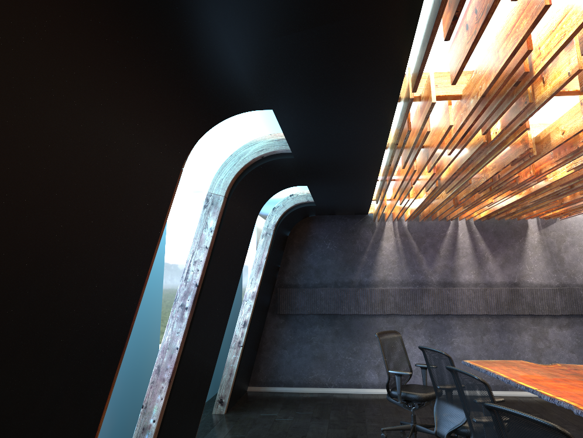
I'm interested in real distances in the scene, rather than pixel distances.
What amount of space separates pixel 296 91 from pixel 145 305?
383cm

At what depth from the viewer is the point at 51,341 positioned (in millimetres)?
2599

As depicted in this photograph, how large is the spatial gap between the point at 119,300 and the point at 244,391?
6.60 meters

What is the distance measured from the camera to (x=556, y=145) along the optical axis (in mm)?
4160

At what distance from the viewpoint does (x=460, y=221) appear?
31.3 ft

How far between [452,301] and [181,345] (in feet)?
19.4

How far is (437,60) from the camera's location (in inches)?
156

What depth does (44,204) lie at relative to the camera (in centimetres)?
221

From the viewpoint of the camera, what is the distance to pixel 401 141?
422 cm

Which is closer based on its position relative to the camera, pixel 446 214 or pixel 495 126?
pixel 495 126

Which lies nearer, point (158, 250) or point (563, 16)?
point (563, 16)

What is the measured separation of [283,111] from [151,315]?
3687mm

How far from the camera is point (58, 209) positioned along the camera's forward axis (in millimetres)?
2318

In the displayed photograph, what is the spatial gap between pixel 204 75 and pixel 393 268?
24.0 feet

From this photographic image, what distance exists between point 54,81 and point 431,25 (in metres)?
1.61

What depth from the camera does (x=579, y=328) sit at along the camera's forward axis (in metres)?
9.13

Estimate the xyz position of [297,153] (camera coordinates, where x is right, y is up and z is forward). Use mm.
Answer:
(59, 622, 4862)

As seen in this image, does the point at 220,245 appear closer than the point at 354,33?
No

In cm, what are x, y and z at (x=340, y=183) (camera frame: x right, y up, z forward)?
(62, 44, 640)

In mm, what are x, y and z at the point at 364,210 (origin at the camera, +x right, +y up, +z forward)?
(1278, 157, 9002)

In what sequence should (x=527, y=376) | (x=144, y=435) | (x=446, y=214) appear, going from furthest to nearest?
(x=446, y=214) > (x=527, y=376) > (x=144, y=435)

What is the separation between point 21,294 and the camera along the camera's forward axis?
2.25 metres

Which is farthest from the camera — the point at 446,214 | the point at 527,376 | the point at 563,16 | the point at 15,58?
the point at 446,214
